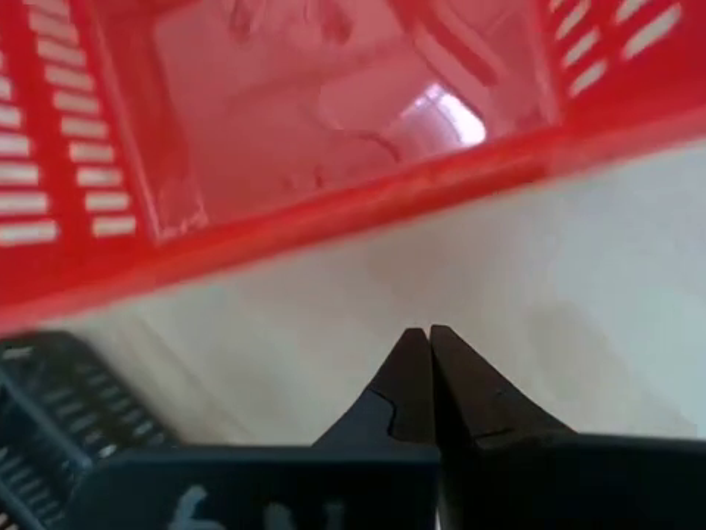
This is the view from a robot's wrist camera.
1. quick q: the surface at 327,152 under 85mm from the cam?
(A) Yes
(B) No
B
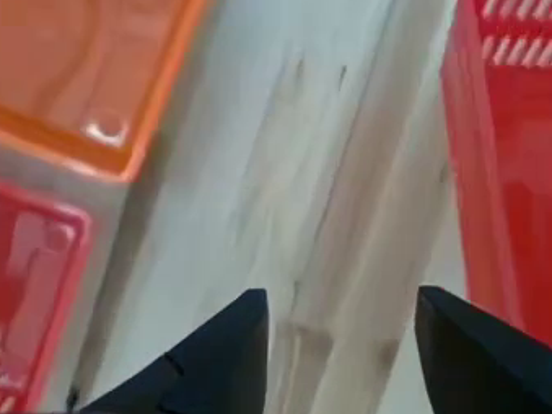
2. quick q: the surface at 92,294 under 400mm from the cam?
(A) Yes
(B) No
A
